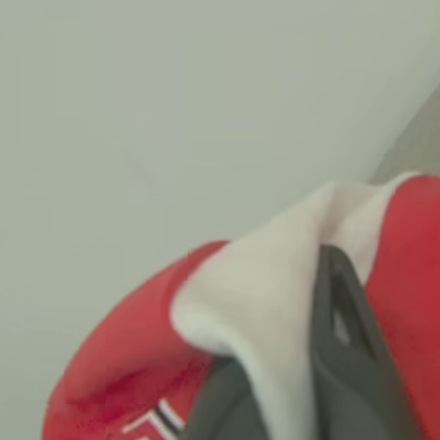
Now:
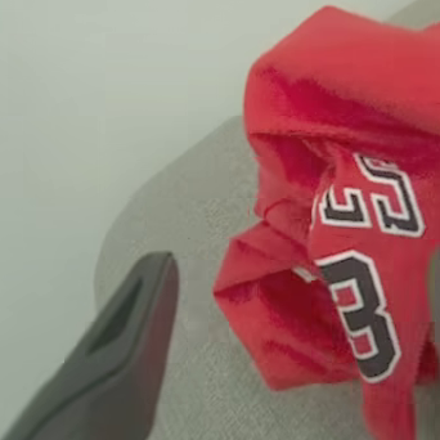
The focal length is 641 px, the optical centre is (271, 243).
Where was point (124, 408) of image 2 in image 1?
on the gripper
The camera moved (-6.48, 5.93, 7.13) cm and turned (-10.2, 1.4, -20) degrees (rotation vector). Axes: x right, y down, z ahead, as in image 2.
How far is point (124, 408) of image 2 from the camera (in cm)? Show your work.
Same point in image 1: it moves with the camera, so can't triangulate
Depth by eye ≈ 8.3 cm
